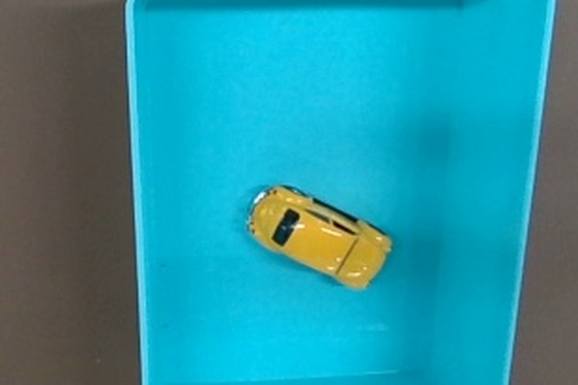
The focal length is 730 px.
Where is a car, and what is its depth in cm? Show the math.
Position in the image: (320, 236)
Edges: (253, 205), (383, 266)
Span in the image = √((383 - 253)² + (266 - 205)²) = 144 px
True span ≈ 10.7 cm
Distance from the camera = focal length × true span / span in the image = 730 × 10.7 / 144 = 54.2 cm
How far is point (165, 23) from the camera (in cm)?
49.4
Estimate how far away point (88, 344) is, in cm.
55.8
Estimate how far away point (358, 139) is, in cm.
52.6
